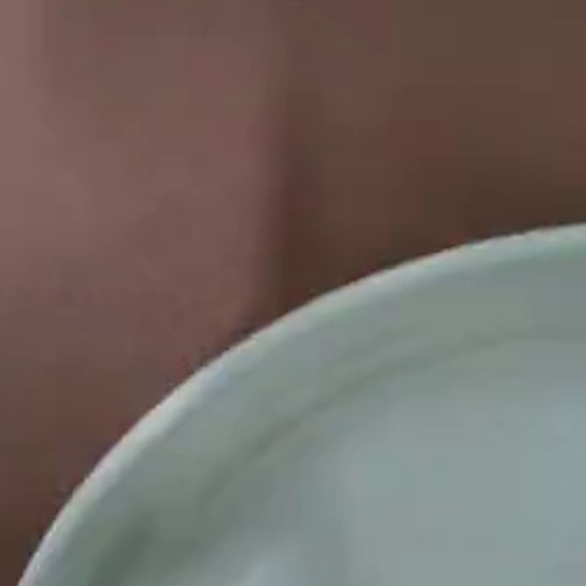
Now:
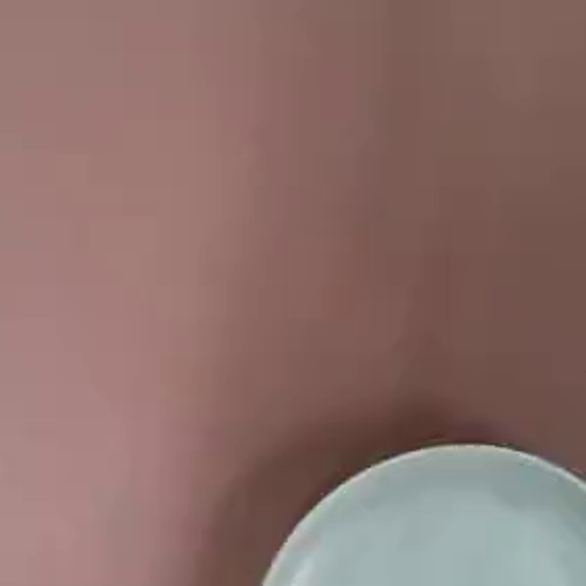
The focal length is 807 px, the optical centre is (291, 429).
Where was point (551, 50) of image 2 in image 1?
out of view
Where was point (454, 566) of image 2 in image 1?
out of view
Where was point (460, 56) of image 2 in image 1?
out of view
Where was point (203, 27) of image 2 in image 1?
out of view
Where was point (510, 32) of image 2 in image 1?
out of view
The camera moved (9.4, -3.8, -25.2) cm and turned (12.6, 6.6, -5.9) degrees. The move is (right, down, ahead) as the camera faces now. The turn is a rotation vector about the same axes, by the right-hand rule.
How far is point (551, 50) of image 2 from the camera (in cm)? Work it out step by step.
Same point in image 1: out of view, so can't triangulate
Estimated depth ≈ 38.1 cm
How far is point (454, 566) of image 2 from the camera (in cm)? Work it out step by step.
Same point in image 1: out of view, so can't triangulate
Estimated depth ≈ 39.1 cm
